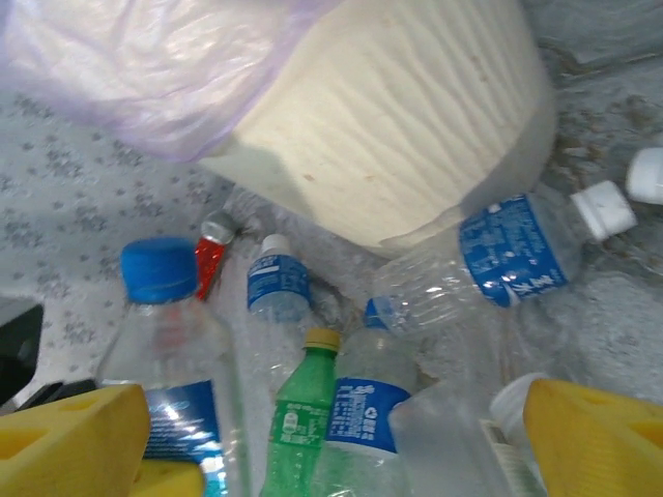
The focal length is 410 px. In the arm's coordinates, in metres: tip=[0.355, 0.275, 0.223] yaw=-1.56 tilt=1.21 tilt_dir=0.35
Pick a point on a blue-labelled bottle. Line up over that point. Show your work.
Blue-labelled bottle: pixel (171, 347)
Spot straight below the gripper: (591, 477)
Gap right in the picture ≈ -0.088 m
Gap up in the picture ≈ 0.038 m
Picture right, in the arm's axes = (cos(yaw), sin(yaw)) = (cos(-1.56), sin(-1.56)) = (0.011, -1.000)
Picture up, in the arm's axes = (-sin(yaw), cos(yaw)) = (1.000, 0.011)
Move = gap right × picture right + gap up × picture up = -0.088 × (0.011, -1.000) + 0.038 × (1.000, 0.011) = (0.037, 0.088) m
Goal = tip + move = (0.355, 0.275) + (0.037, 0.088) = (0.392, 0.363) m
Length of the move = √(0.037² + 0.088²) = 0.095 m
Already lined up (within 0.02 m)? 0.095 ≥ 0.02, so no
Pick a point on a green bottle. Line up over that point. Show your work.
Green bottle: pixel (305, 398)
Spot straight below the gripper: (591, 477)
Gap right in the picture ≈ -0.163 m
Gap up in the picture ≈ 0.064 m
Picture right, in the arm's axes = (cos(yaw), sin(yaw)) = (cos(-1.56), sin(-1.56)) = (0.011, -1.000)
Picture up, in the arm's axes = (-sin(yaw), cos(yaw)) = (1.000, 0.011)
Move = gap right × picture right + gap up × picture up = -0.163 × (0.011, -1.000) + 0.064 × (1.000, 0.011) = (0.062, 0.164) m
Goal = tip + move = (0.355, 0.275) + (0.062, 0.164) = (0.417, 0.439) m
Length of the move = √(0.062² + 0.164²) = 0.175 m
Already lined up (within 0.02 m)? 0.175 ≥ 0.02, so no
